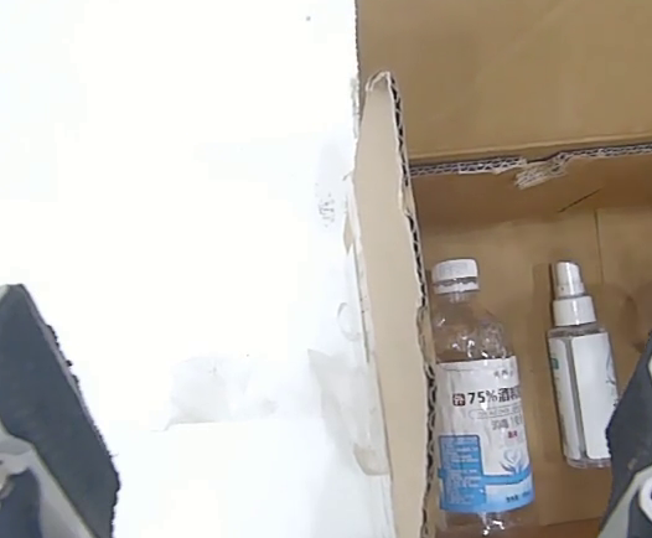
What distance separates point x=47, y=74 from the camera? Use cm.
The distance from the camera to point x=47, y=74 is 43.1 centimeters.
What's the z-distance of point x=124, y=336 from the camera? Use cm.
The camera is separated from point x=124, y=336 by 41.5 centimeters.
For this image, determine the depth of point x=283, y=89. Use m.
Looking through the camera, point x=283, y=89 is about 0.434 meters away.
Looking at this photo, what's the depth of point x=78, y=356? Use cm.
Along the camera's viewing axis, point x=78, y=356 is 41.4 centimeters out.
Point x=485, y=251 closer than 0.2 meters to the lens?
no
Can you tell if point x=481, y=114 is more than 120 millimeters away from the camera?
yes
